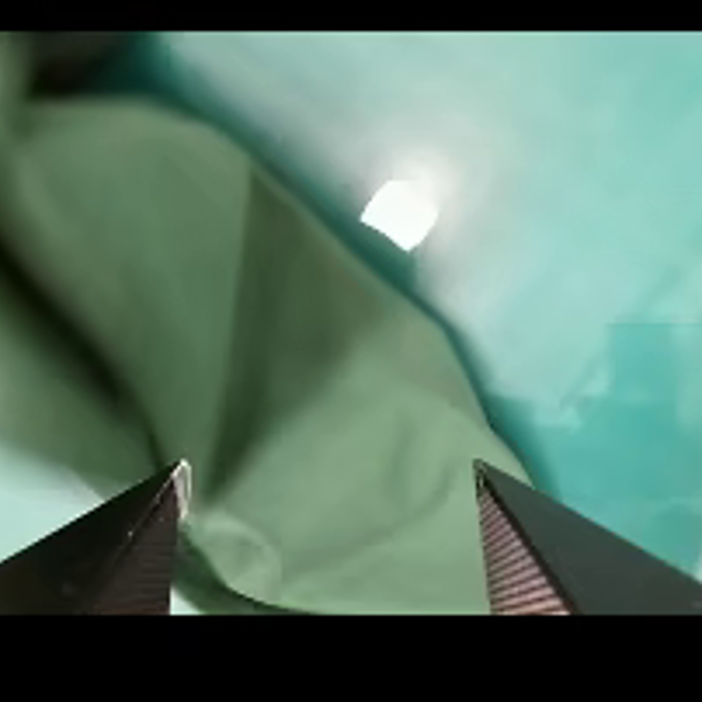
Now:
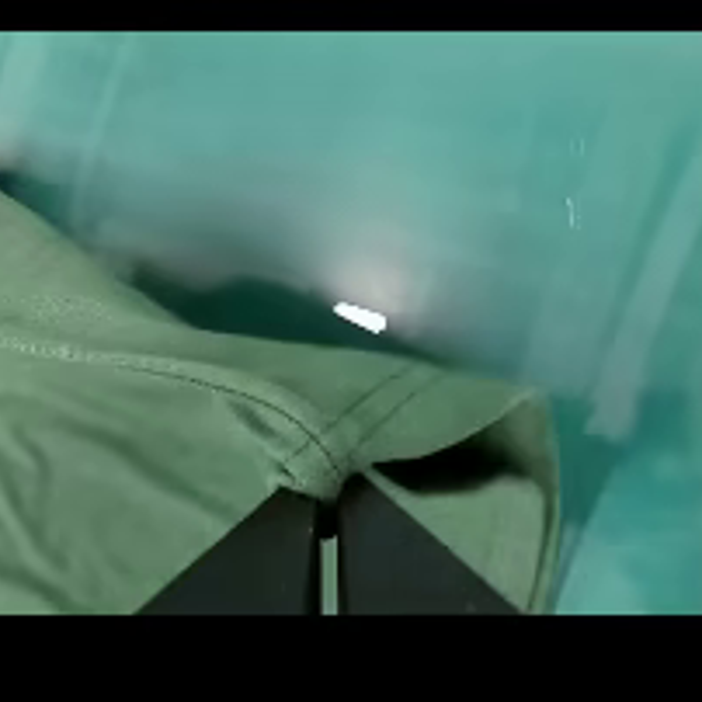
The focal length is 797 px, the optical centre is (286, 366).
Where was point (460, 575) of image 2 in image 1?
on the gripper
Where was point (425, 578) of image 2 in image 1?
on the gripper
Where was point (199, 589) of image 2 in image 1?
on the gripper
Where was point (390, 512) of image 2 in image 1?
on the gripper
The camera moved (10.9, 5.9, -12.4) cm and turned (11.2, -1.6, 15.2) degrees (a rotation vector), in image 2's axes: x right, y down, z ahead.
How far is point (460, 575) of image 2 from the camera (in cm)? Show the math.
In image 1: it moves with the camera, so can't triangulate
Estimated depth ~ 11.5 cm
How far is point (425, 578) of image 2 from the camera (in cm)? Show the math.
In image 1: it moves with the camera, so can't triangulate
Estimated depth ~ 11.3 cm
